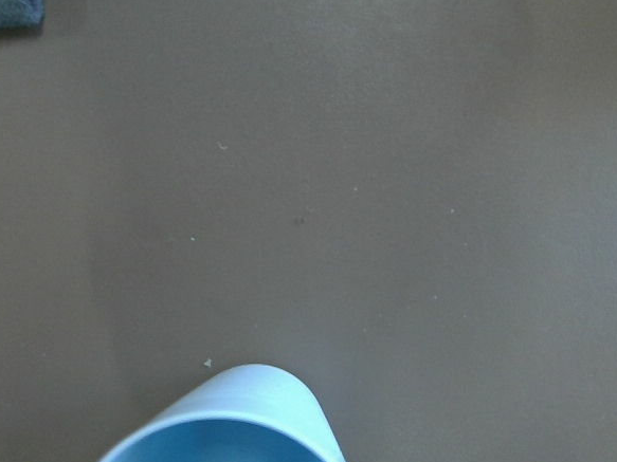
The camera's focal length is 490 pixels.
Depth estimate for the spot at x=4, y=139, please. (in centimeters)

Looks like 20.5cm.

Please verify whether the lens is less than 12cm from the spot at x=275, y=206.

nope

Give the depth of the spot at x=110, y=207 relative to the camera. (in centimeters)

Depth: 20.4cm.

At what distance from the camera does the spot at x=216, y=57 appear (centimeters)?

It's 20.5cm away.

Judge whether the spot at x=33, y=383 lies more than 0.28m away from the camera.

nope

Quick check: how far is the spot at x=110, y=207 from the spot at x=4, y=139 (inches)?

About 2.1in apart.

